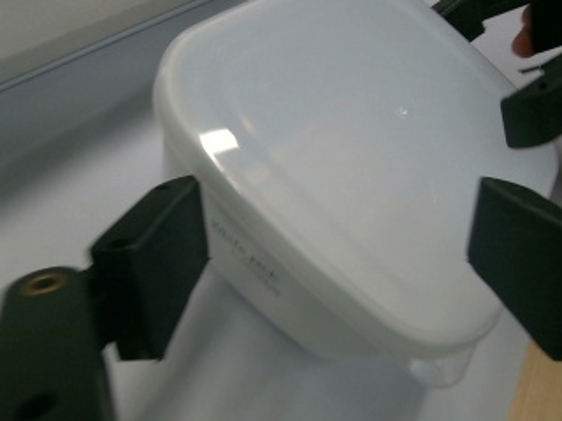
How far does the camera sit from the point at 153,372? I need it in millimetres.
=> Roughly 126 mm
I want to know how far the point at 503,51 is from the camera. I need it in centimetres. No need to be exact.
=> Roughly 29 cm
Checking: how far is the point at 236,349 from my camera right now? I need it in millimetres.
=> Roughly 136 mm
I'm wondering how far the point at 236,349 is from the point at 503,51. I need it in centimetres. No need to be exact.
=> Roughly 30 cm
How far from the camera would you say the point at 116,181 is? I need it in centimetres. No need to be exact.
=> Roughly 16 cm
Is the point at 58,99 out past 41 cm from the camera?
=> No
